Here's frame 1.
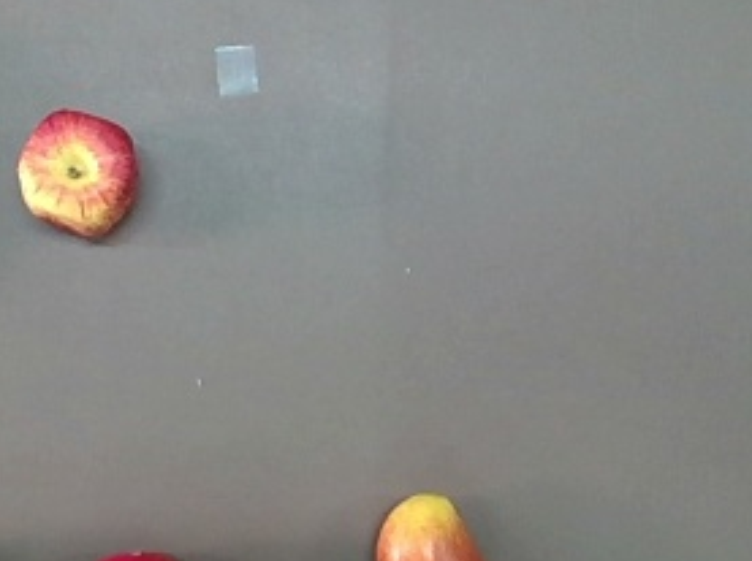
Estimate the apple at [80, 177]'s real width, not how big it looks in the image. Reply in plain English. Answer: That'd be about 0.067m.
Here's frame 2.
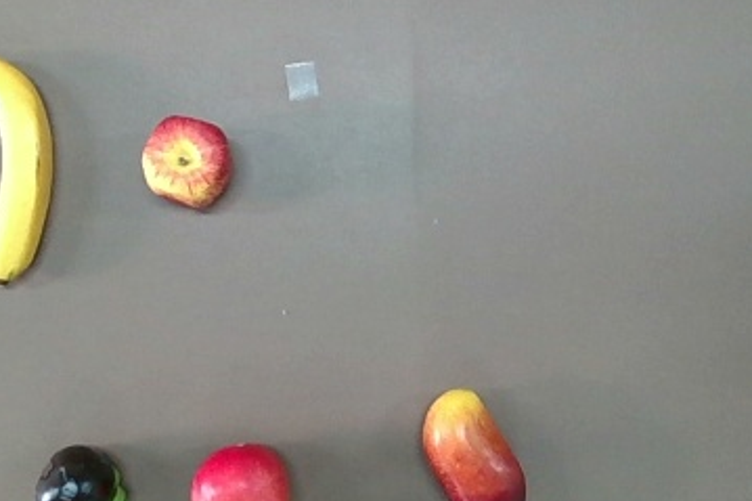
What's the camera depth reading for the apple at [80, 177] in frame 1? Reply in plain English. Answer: 0.588m, roughly.
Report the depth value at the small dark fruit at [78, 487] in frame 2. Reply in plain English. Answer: Somewhere near 0.624m.
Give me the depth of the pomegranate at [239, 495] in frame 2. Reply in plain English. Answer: 0.611m or so.
